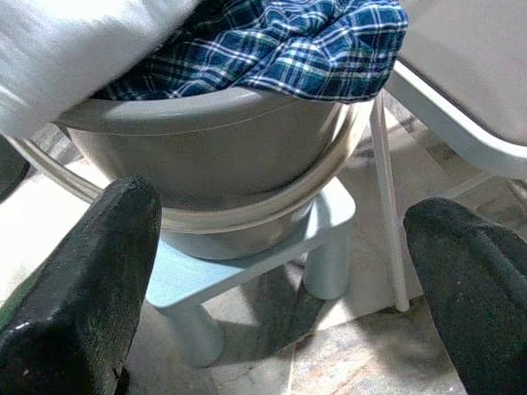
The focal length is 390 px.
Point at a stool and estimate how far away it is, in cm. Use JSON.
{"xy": [186, 281], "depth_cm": 48.0}
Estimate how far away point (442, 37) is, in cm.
48.4
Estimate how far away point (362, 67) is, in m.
0.210
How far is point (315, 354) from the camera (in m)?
0.704
